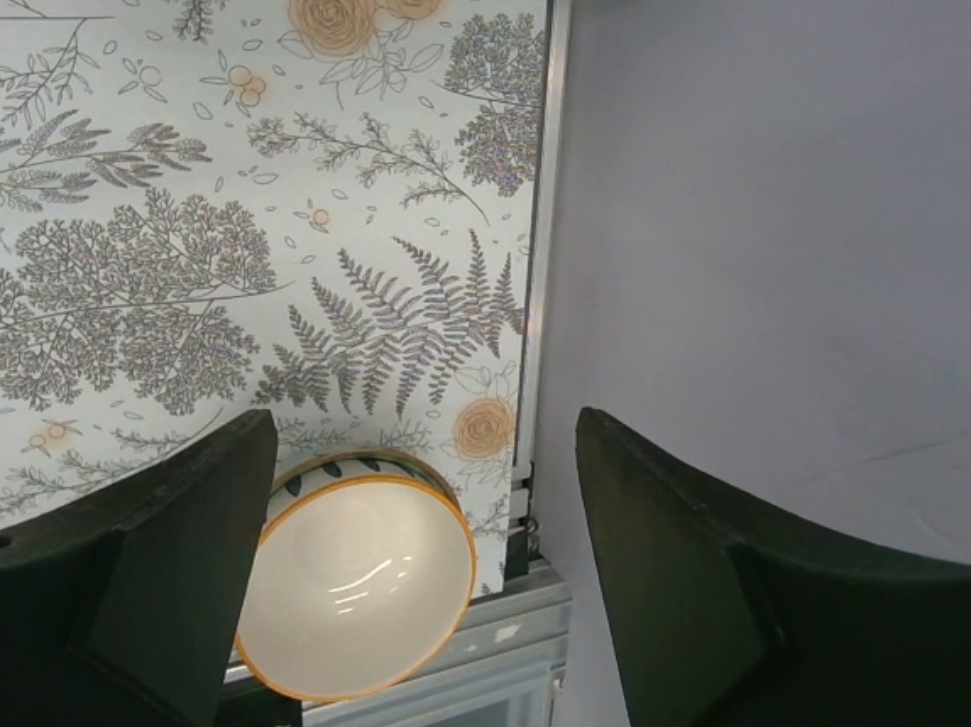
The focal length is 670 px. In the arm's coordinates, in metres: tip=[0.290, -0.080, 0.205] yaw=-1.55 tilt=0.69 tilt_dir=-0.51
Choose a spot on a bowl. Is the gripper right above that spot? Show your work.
Bowl: pixel (364, 565)
Where the gripper would land: (272, 270)
Offset right in the picture ≈ 0.029 m
Offset up in the picture ≈ -0.145 m
Picture right, in the arm's axes = (cos(yaw), sin(yaw)) = (cos(-1.55), sin(-1.55)) = (0.021, -1.000)
Picture up, in the arm's axes = (-sin(yaw), cos(yaw)) = (1.000, 0.021)
Move = offset right × picture right + offset up × picture up = 0.029 × (0.021, -1.000) + (-0.145) × (1.000, 0.021) = (-0.144, -0.032) m
New position = tip + move = (0.290, -0.080) + (-0.144, -0.032) = (0.146, -0.112) m
Length of the move = √((-0.144)² + (-0.032)²) = 0.148 m
Lined up (within 0.02 m)? 0.148 ≥ 0.02, so no
